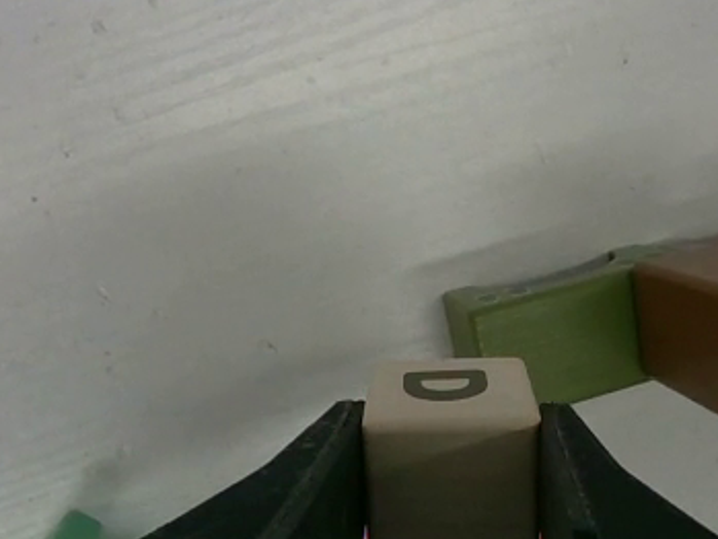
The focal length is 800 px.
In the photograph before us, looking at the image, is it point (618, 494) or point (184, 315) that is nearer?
point (618, 494)

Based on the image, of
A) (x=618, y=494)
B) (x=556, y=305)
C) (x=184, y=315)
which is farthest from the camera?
(x=184, y=315)

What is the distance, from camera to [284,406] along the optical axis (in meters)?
0.223

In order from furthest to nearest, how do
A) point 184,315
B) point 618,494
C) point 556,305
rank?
point 184,315 > point 556,305 > point 618,494

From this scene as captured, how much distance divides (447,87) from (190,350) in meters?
0.097

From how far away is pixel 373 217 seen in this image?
8.59 inches

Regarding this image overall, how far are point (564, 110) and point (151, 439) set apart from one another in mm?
143

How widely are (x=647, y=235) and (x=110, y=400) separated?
6.12 inches

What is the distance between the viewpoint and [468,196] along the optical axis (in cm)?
22.1

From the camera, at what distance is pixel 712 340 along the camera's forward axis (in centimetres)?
16.0

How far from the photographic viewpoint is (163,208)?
0.694 ft

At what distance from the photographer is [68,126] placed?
20.7cm

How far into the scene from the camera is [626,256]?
21.5 centimetres

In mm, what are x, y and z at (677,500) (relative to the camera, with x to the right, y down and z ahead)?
(103, 75, 244)

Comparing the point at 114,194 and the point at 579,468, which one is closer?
the point at 579,468

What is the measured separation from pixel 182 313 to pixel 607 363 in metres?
0.111

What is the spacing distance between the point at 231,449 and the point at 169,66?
0.326 feet

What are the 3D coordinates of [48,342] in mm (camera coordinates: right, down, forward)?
(-76, 19, 213)

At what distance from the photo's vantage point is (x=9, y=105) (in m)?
0.205

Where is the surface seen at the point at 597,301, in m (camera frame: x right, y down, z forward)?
(0.060, 0.008, 0.195)

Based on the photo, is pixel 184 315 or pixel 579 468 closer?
pixel 579 468

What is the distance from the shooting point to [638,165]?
226 mm

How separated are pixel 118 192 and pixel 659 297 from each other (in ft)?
0.440
